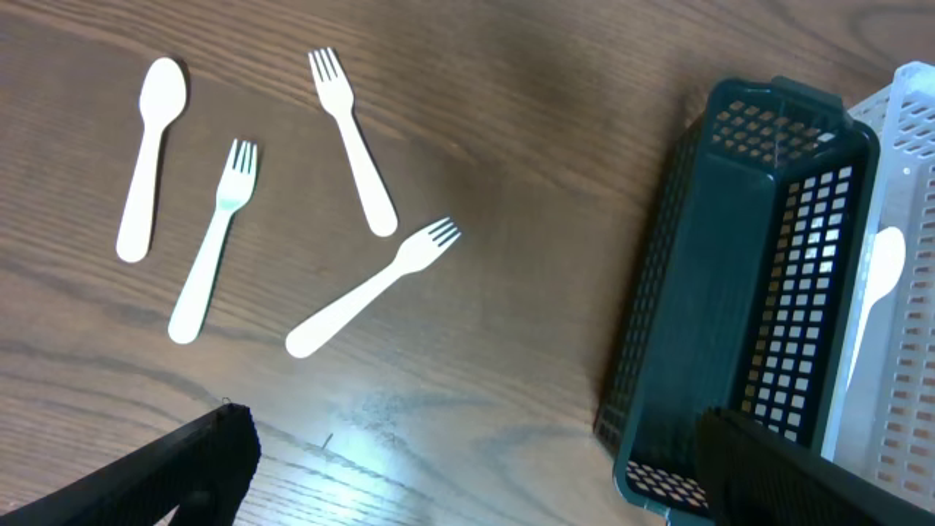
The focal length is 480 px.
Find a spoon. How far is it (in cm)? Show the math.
Position in the image: (151, 158)
Edges: (121, 259), (173, 58)
Size in the image = sqrt((173 - 121)**2 + (259 - 58)**2) = 208 px
True size ~ 16.5 cm
Distance = focal length * true size / size in the image = 480 * 16.5 / 208 = 38.1 cm
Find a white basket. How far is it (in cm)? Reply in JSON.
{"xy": [899, 219], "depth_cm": 41.7}
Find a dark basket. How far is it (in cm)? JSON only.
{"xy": [745, 278], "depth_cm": 40.1}
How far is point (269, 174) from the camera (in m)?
0.38
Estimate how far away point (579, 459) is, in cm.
37.4
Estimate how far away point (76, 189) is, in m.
0.36
